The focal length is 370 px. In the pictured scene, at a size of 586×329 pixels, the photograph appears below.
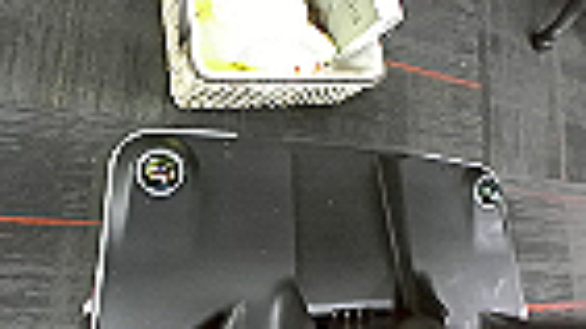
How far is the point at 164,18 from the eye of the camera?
0.727 m

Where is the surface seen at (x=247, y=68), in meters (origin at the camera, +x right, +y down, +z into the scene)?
(-0.079, -0.165, 0.643)

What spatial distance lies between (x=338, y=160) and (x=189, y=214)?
26.5cm

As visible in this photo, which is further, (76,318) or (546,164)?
(546,164)

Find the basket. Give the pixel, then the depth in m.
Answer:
(280, 31), 0.636 m

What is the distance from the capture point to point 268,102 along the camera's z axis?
0.761 meters

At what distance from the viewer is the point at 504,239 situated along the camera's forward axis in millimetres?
648

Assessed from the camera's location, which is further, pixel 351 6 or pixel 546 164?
pixel 546 164

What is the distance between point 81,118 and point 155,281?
393mm

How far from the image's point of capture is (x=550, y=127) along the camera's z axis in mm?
1220

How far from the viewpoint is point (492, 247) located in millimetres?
633

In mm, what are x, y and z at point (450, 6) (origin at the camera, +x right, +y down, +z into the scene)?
(469, -470, 1105)

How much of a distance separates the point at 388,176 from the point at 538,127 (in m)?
0.869

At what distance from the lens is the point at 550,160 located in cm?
119.6

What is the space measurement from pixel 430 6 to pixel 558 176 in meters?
0.693

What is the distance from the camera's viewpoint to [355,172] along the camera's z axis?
1.996 feet

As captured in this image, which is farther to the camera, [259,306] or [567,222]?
[567,222]

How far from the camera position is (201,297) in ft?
1.390
